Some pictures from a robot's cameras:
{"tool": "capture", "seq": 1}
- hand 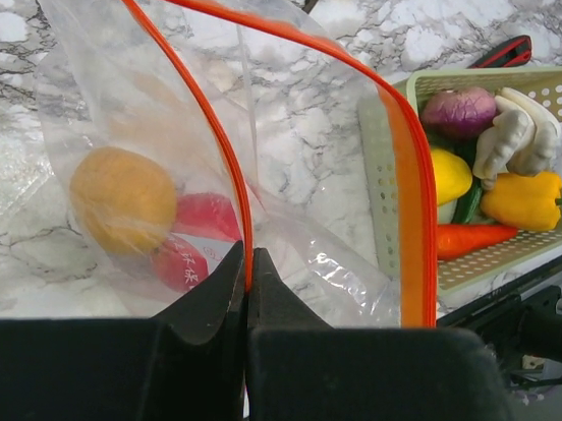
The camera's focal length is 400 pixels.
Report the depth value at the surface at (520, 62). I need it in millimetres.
553 millimetres
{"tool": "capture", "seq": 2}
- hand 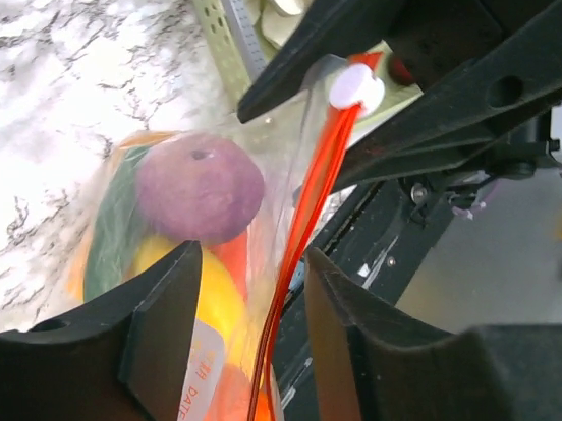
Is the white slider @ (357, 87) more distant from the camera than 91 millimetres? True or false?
true
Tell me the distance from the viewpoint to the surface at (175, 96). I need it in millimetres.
349 millimetres
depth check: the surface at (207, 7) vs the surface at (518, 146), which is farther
the surface at (518, 146)
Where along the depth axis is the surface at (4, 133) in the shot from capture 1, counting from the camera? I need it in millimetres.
273 millimetres
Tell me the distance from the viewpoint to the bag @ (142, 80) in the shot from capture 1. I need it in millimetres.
317 millimetres
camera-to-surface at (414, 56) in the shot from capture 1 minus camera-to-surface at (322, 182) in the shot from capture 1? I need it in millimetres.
64 millimetres
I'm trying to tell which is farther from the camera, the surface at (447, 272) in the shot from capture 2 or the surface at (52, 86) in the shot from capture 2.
the surface at (447, 272) in the shot from capture 2
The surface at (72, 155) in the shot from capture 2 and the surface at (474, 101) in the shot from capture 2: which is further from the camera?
the surface at (72, 155) in the shot from capture 2
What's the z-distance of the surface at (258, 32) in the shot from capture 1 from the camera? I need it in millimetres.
372 millimetres
